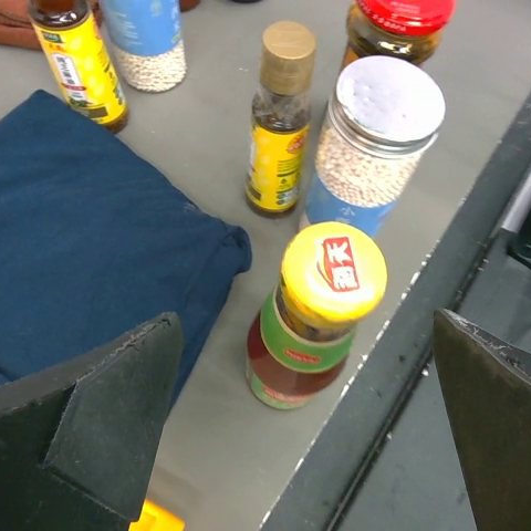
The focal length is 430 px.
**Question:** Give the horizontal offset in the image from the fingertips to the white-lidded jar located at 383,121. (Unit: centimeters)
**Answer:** Probably 3.8 centimeters to the right.

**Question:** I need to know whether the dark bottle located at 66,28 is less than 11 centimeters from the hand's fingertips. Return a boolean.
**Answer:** false

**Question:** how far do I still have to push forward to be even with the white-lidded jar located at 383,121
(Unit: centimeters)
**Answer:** 10.8 centimeters from the fingertips.

